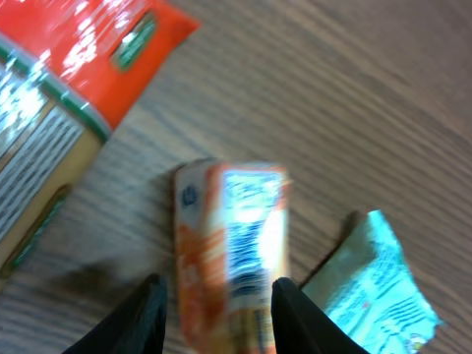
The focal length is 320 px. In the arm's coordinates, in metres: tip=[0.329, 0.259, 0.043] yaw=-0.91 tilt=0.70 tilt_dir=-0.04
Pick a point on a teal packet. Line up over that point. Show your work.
Teal packet: pixel (362, 288)
Where the gripper would land: (210, 287)
Gap right in the picture ≈ 0.088 m
Gap up in the picture ≈ -0.014 m
Picture right, in the arm's axes = (cos(yaw), sin(yaw)) = (cos(-0.91), sin(-0.91)) = (0.614, -0.790)
Picture up, in the arm's axes = (-sin(yaw), cos(yaw)) = (0.790, 0.614)
Move = gap right × picture right + gap up × picture up = 0.088 × (0.614, -0.790) + (-0.014) × (0.790, 0.614) = (0.043, -0.078) m
Goal = tip + move = (0.329, 0.259) + (0.043, -0.078) = (0.372, 0.181) m
Distance to move = √(0.043² + (-0.078)²) = 0.089 m
Lined up to begin with (within 0.02 m)? 0.089 ≥ 0.02, so no
